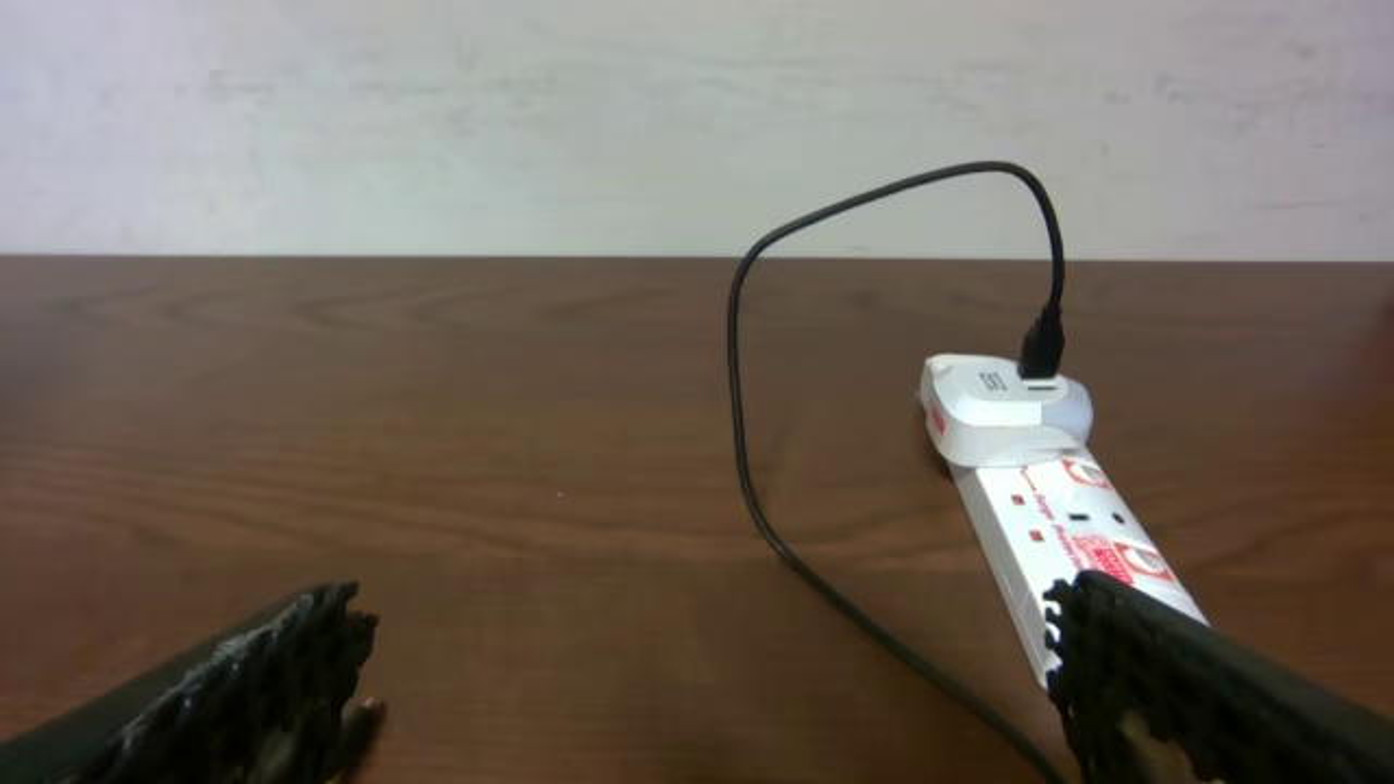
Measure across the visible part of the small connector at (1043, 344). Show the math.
Physical size ≈ 3.4 cm
Opposite edges: (1035, 377), (1053, 307)
Apparent size = √((1053 - 1035)² + (377 - 307)²) = 72 px
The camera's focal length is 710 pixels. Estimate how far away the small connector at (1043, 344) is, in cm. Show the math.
Depth = focal length × physical size / apparent size = 710 × 3.4 / 72 = 33.5 cm
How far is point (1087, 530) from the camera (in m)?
0.288
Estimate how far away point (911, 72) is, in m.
0.521
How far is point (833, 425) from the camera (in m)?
0.395
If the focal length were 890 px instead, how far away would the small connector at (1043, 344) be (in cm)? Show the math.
Depth = focal length × physical size / apparent size = 890 × 3.4 / 72 = 42.0 cm
